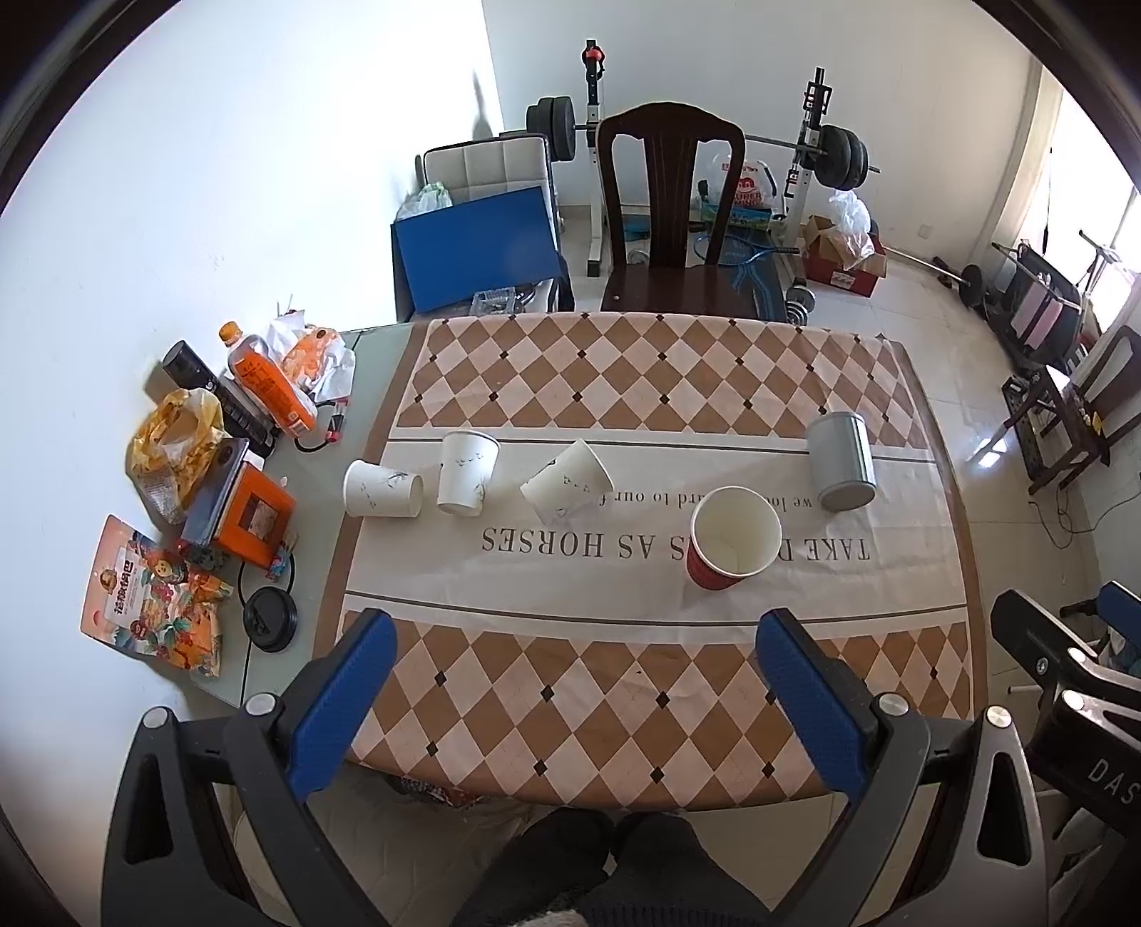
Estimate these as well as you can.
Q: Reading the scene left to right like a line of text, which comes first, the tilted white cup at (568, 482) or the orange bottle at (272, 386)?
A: The orange bottle
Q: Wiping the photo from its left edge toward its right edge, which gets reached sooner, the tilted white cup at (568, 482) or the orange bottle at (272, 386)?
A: The orange bottle
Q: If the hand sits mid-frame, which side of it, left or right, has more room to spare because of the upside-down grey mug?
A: Left
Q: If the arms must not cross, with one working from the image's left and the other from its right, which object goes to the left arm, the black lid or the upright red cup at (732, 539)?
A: The black lid
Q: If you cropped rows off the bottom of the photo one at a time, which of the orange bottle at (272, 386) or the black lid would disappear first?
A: The black lid
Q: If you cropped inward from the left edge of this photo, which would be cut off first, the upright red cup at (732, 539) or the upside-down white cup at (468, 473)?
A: The upside-down white cup
